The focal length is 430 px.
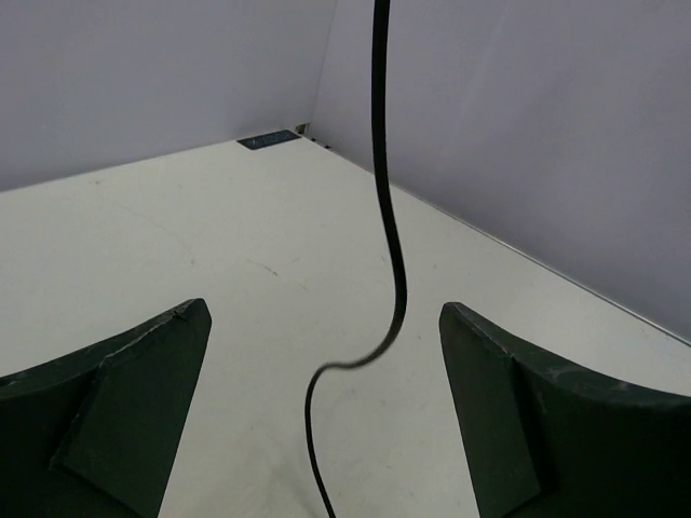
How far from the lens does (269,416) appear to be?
28.5cm

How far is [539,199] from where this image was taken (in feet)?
1.852

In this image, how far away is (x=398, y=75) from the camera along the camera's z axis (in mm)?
612

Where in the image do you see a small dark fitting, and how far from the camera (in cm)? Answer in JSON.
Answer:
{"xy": [268, 138], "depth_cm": 62.9}

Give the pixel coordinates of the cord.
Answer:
(391,248)

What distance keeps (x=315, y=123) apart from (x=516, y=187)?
1.144 feet

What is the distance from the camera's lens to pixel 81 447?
0.257 ft

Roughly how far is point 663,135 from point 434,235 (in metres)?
0.272

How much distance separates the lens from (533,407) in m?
0.077

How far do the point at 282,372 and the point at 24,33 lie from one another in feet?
1.169

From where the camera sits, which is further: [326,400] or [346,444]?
[326,400]

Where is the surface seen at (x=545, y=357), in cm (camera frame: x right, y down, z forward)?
(4.5, 2.1, 9.1)

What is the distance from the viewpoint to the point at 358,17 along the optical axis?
0.614 meters

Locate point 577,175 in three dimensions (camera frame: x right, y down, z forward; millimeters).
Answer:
(302, -111, 529)

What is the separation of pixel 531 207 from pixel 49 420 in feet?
1.974

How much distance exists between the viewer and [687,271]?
1.640 ft

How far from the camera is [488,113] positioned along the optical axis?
562 millimetres

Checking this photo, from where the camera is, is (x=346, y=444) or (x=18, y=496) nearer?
(x=18, y=496)
